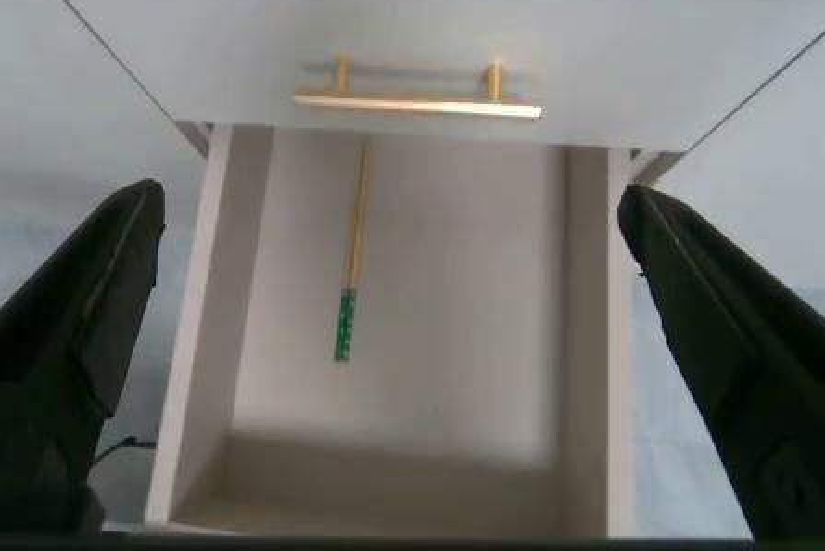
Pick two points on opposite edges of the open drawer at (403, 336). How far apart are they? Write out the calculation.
Real size ≈ 36.9 cm
Endpoints: (178, 326), (630, 348)
Size in pixels = sqrt((630 - 178)^2 + (348 - 326)^2) = 453 px
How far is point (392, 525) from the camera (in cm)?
57.7
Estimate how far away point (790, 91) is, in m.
0.349
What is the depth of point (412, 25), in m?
0.323
